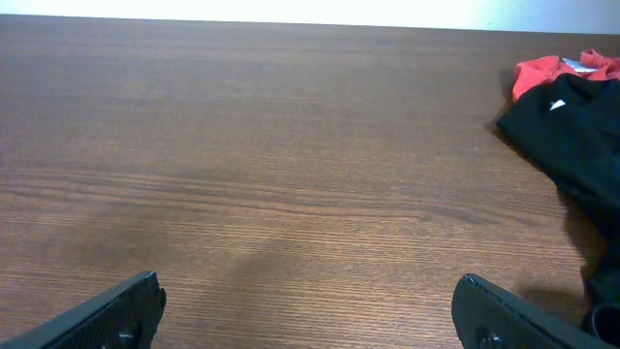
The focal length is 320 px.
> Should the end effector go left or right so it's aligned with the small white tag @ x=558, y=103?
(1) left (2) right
2
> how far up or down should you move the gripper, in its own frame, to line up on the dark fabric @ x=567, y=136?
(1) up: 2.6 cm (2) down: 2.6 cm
2
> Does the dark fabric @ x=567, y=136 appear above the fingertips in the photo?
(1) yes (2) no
1
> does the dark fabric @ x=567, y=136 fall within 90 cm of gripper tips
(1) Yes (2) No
1
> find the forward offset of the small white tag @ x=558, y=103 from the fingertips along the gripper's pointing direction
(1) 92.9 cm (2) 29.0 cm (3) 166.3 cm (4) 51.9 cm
2
